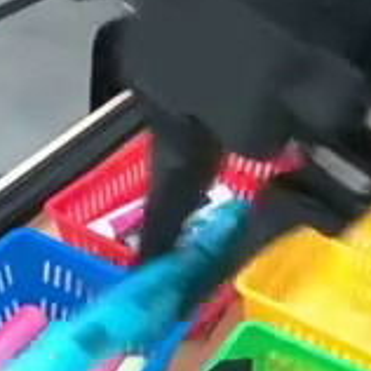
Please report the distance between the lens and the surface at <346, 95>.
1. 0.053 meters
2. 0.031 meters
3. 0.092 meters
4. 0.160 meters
4

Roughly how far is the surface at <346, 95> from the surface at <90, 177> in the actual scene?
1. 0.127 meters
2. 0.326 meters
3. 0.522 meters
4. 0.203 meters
2

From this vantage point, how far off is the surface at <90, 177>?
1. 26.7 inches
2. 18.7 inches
2

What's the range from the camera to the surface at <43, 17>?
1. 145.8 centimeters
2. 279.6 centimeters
2

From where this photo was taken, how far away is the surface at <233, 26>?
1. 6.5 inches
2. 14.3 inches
1

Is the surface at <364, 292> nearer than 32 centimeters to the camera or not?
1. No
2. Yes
1

